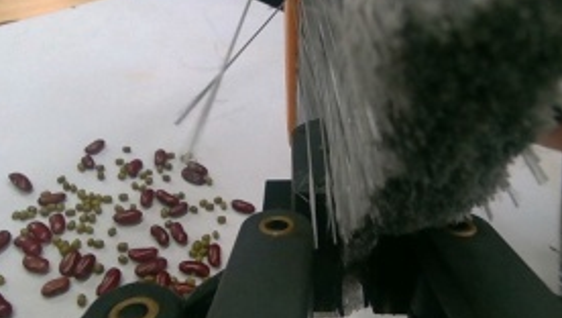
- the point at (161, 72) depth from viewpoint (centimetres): 39.7
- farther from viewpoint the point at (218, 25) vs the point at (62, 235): point at (218, 25)
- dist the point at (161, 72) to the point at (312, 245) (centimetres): 35.5
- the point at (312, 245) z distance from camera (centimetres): 7.3
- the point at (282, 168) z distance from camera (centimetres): 33.0
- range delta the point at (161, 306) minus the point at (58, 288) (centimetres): -16.2
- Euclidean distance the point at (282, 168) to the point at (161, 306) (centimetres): 27.0
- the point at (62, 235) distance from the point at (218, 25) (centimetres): 31.6
